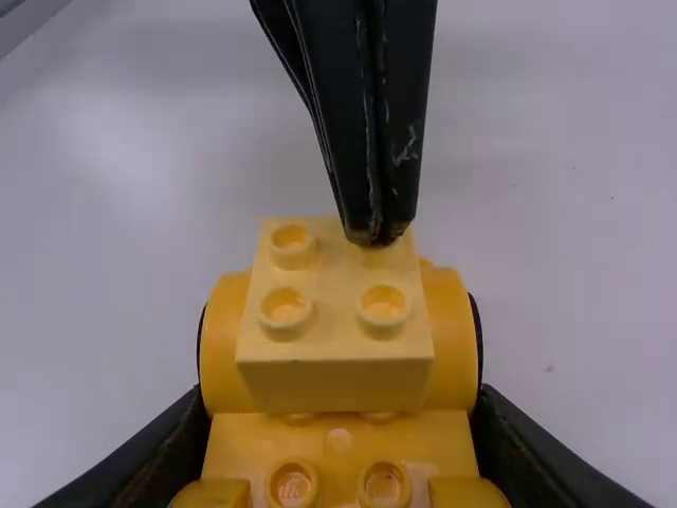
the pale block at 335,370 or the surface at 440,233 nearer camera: the pale block at 335,370
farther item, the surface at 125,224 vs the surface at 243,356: the surface at 125,224
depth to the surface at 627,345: 4 in
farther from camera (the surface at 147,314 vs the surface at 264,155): the surface at 264,155
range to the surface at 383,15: 2 in
